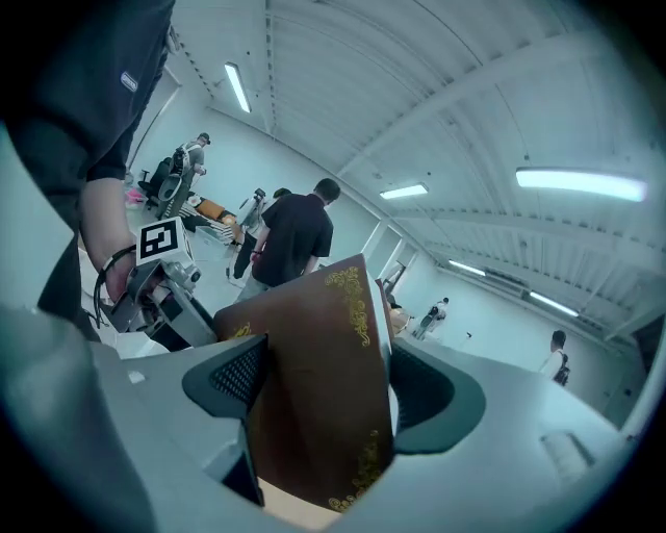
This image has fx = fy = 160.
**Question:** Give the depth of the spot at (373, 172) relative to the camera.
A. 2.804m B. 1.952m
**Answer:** A.

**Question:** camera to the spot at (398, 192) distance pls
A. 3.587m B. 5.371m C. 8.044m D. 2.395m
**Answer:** D.

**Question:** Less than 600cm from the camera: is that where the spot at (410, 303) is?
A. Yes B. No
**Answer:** A.

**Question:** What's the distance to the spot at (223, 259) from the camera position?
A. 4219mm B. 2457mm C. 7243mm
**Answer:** B.

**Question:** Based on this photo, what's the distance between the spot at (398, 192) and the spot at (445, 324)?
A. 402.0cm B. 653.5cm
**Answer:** A.

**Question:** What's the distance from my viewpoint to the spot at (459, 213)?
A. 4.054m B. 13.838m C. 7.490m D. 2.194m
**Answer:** D.

